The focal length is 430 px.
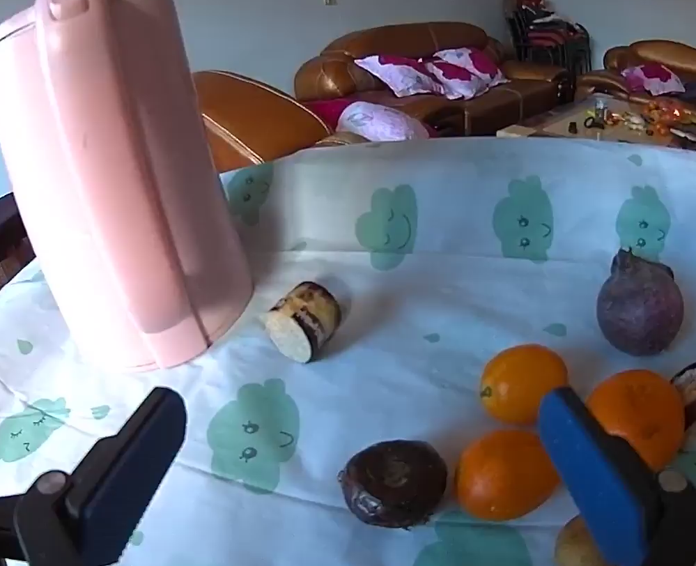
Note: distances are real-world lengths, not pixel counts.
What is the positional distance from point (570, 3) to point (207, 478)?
15.577 feet

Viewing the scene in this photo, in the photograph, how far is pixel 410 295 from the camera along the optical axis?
258 millimetres

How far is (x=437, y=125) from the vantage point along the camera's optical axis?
2004mm

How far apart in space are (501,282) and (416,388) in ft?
0.328

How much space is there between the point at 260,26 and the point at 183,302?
2.518 meters

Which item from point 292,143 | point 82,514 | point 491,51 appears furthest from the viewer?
point 491,51

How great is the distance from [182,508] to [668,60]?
4.204m

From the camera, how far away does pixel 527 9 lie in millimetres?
3172

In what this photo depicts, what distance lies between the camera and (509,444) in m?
0.135

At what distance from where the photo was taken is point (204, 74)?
115.5 cm

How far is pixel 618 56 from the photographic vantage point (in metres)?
2.861

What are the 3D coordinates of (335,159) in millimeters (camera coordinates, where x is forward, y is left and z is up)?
(316, 10, 94)

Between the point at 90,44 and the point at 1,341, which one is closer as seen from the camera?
the point at 90,44

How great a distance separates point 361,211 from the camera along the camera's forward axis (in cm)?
30.4

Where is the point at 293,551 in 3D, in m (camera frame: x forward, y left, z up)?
(0.137, 0.021, -0.101)

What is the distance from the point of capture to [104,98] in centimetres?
11.9

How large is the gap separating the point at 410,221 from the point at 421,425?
0.157m

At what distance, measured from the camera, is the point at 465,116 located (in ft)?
6.967

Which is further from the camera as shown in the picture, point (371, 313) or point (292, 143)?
point (292, 143)

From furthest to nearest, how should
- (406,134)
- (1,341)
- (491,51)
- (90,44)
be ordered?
(491,51)
(406,134)
(1,341)
(90,44)

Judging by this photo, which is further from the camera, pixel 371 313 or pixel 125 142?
pixel 371 313

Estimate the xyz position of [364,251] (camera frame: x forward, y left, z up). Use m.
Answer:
(0.305, -0.011, 0.023)

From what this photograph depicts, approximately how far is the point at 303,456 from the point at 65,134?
159mm
